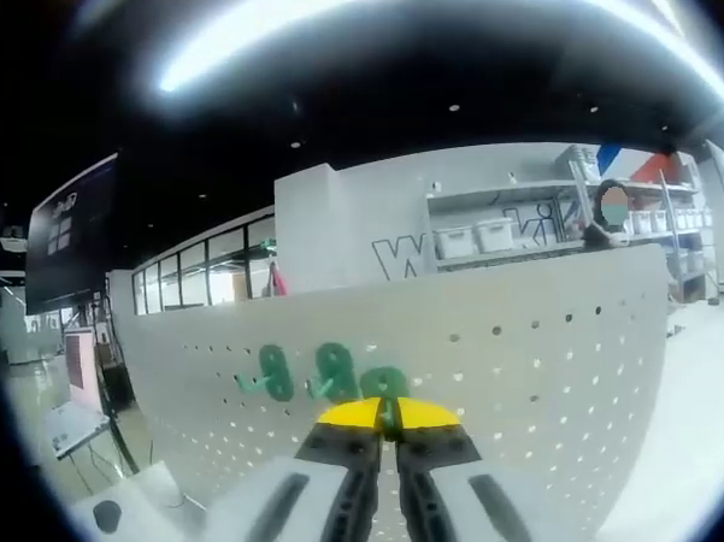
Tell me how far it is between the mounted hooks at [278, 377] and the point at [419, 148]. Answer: 2.98 meters
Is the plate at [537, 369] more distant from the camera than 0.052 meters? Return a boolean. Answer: true
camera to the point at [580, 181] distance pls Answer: 1.56 meters
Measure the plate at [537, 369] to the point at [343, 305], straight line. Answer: 0.13 meters
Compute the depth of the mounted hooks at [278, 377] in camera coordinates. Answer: 0.17 meters
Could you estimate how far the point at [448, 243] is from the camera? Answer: 1.91 meters
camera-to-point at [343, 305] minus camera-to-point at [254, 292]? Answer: -3.72 meters
